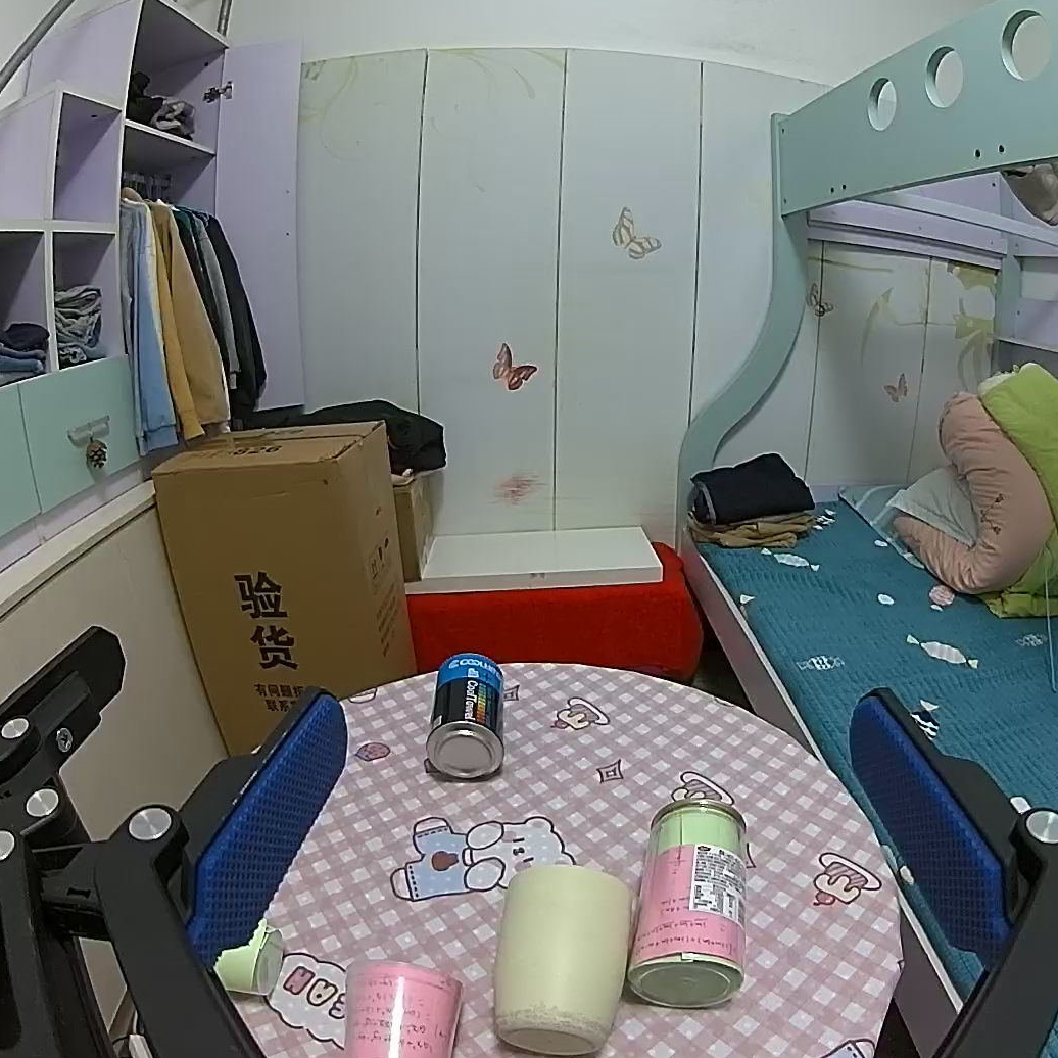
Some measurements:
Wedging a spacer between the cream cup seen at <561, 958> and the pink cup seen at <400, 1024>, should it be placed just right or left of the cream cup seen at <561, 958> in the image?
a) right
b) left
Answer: b
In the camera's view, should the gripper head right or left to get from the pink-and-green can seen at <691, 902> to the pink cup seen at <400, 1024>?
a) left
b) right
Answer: a
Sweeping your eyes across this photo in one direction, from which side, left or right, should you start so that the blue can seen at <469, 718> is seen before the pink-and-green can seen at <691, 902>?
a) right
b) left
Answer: b
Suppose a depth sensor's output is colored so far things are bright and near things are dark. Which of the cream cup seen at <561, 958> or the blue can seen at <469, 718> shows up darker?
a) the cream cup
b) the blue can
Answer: a
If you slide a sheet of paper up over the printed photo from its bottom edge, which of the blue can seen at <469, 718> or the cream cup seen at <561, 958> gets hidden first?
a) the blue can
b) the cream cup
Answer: b
